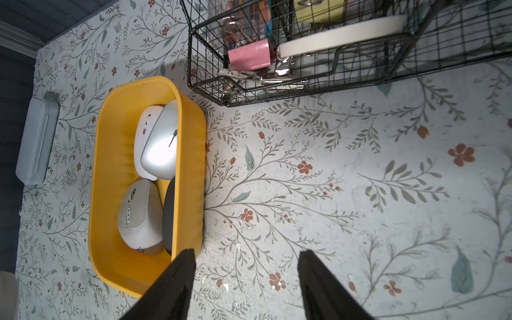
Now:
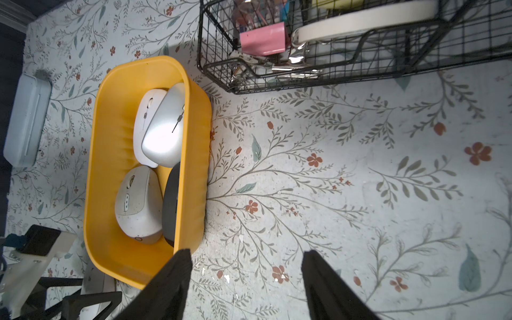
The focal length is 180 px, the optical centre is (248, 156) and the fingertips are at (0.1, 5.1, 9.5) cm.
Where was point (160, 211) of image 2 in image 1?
[161, 222]
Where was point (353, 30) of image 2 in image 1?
[326, 47]
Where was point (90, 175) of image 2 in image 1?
[94, 190]
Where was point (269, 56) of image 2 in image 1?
[257, 71]
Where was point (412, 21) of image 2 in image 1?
[379, 36]
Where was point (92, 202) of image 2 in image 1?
[96, 216]
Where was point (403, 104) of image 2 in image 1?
[386, 110]
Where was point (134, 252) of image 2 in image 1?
[136, 264]
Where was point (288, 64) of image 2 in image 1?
[276, 77]
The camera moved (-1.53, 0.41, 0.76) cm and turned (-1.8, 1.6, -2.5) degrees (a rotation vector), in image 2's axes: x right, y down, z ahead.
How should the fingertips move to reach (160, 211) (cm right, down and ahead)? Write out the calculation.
Match in image 1: (161, 222)
Lens distortion: small
With the camera's turn undone = (161, 222) rotated by (1.8, -1.6, 2.5) degrees = (153, 213)
Shift in x = 153 − 160 = -7 px, too small to triangulate
Depth by eye ≈ 26.7 cm
Right of the camera ≈ -13.0 cm
Down from the camera ≈ 7.6 cm
From the fingertips = (right, down, depth) − fingertips = (-13.0, 7.6, 26.7) − (0.1, 5.1, 9.5) = (-13.1, 2.5, 17.2) cm
Between the fingers? no
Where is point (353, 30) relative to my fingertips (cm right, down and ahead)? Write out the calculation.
Match in image 1: (326, 47)
Lens distortion: small
With the camera's turn undone = (326, 47) rotated by (1.8, -1.6, 2.5) degrees = (326, 44)
Shift in x = 326 − 353 = -27 px
Pixels from centre = 326 − 248 = 78 px
Depth = (focal length × move right − pixels from centre × move ahead) ÷ shift = (180 × (-1.53) − 78 × 0.76) ÷ (-27) = (-275.4 − 59.28) ÷ (-27) = -334.68 ÷ (-27) = 12.4 cm
Right of the camera ≈ 7.3 cm
Down from the camera ≈ -8.2 cm
From the fingertips = (right, down, depth) − fingertips = (7.3, -8.2, 12.4) − (0.1, 5.1, 9.5) = (7.2, -13.3, 2.9) cm
Between the fingers? no
